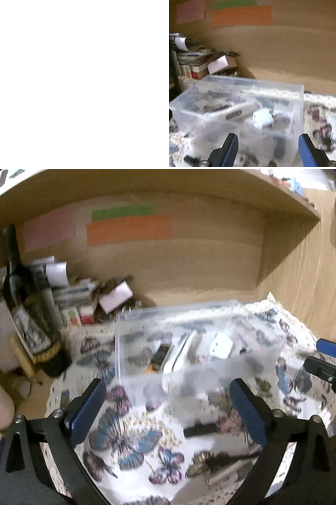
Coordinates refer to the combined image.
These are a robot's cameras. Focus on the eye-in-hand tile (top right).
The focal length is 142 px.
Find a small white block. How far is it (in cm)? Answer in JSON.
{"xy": [263, 119], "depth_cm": 27.7}
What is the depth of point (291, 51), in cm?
41.1
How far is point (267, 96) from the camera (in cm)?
40.5
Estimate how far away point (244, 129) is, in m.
0.205
